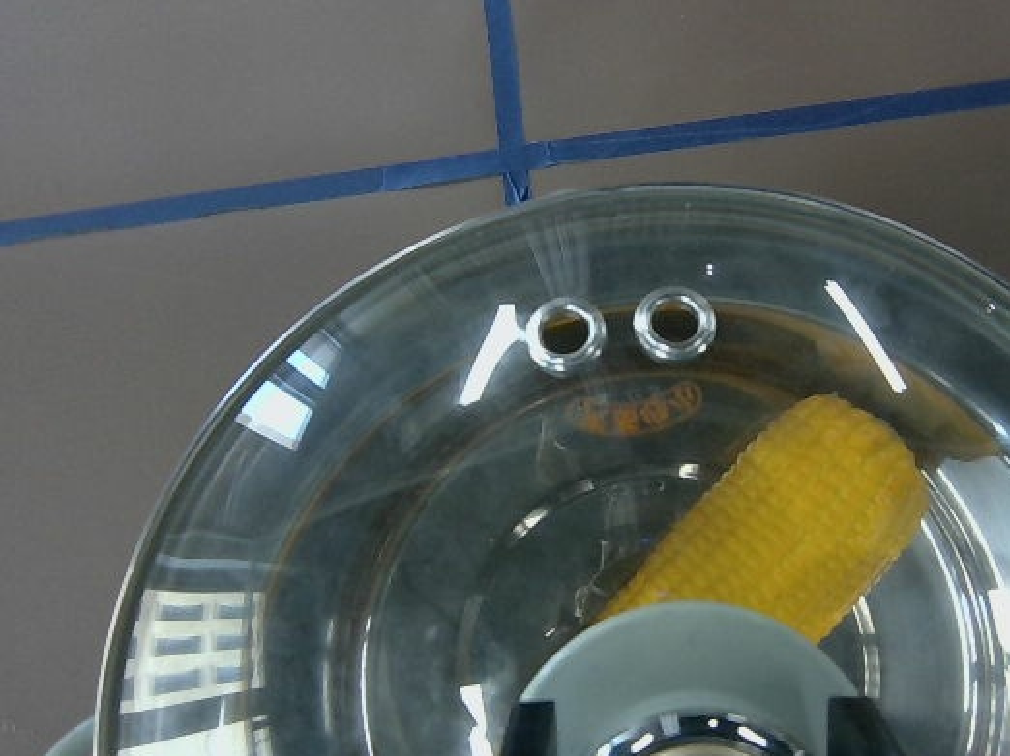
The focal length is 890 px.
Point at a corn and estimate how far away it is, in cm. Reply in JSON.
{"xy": [819, 505], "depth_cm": 23.3}
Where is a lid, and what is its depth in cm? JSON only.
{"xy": [418, 495], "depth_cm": 26.2}
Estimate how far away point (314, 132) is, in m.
0.34
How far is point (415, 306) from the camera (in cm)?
21.7
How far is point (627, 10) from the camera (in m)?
0.34
